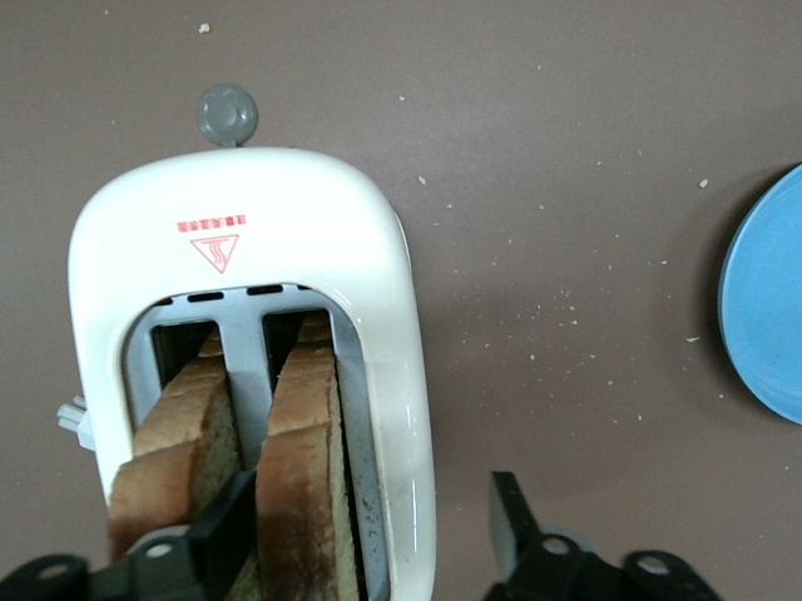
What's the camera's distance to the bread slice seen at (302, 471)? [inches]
about 5 inches
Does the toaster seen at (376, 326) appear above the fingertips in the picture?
yes
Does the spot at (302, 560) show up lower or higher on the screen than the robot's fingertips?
lower
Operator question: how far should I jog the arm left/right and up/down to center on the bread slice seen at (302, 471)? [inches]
left: 1 inch, up: 1 inch
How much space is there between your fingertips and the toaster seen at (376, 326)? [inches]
about 2 inches
